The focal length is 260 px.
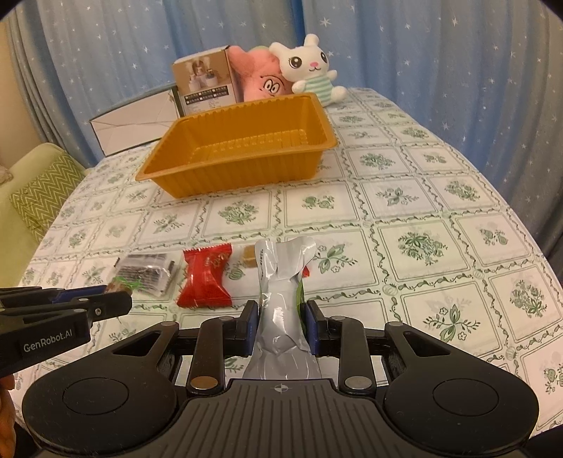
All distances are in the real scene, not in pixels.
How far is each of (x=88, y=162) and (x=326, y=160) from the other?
1442 mm

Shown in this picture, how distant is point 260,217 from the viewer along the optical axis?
30.9 centimetres

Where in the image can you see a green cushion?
(42, 189)

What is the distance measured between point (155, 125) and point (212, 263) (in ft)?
1.670

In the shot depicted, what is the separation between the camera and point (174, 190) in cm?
34.9

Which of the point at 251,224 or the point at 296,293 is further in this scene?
the point at 251,224

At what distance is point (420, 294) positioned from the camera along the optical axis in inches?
8.11

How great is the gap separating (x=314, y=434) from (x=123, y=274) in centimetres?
27.9

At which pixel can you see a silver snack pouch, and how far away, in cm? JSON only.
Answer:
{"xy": [281, 282], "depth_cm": 14.4}

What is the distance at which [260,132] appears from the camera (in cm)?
45.6

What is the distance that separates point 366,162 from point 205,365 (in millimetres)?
366

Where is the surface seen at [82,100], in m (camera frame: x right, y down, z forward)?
(-0.983, -0.709, 0.879)

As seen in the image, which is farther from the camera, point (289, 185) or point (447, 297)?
point (289, 185)

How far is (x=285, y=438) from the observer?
40mm

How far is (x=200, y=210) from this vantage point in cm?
34.1

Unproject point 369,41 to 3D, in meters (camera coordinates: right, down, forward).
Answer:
(0.262, -0.596, 0.576)

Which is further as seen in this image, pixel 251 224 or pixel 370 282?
pixel 251 224

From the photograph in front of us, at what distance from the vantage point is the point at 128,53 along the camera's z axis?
2.260ft

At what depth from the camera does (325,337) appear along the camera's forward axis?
0.093m
